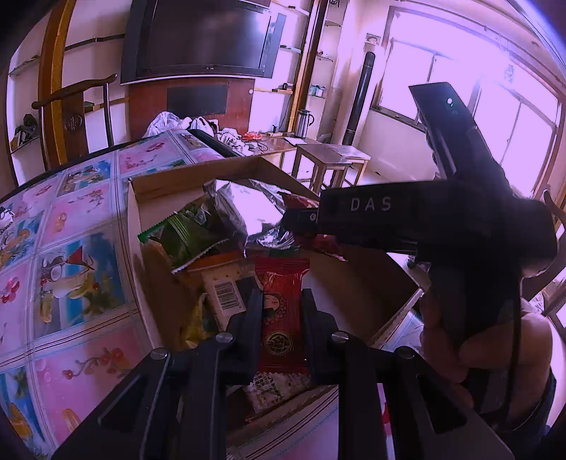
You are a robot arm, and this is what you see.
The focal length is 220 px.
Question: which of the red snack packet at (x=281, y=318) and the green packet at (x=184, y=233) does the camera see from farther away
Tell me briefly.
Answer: the green packet

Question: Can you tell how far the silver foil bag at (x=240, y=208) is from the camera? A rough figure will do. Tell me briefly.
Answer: Estimated at 0.17 m.

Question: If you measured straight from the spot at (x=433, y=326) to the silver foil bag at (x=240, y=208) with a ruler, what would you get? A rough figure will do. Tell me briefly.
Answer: Roughly 0.16 m in a straight line.

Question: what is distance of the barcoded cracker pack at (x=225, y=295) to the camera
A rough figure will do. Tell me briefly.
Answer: Close to 0.14 m.

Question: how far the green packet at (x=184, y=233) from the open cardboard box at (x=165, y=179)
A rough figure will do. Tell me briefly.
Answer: It comes to 0.15 m.

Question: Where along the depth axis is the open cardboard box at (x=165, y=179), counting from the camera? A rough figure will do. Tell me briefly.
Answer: I'd estimate 0.26 m.

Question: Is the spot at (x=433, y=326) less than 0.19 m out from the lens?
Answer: Yes.

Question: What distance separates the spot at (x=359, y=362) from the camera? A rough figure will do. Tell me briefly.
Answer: The spot at (x=359, y=362) sits about 0.06 m away.

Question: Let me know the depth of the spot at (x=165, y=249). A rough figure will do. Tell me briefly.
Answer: That's 0.16 m.

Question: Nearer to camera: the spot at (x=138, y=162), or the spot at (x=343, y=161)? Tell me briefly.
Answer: That's the spot at (x=138, y=162).

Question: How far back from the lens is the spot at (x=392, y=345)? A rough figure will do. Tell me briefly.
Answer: It's 0.16 m away.

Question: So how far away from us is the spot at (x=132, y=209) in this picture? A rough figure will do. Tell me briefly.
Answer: Around 0.20 m.

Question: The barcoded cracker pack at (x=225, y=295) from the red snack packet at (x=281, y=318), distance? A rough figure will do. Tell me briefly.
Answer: Around 0.05 m, point to point.

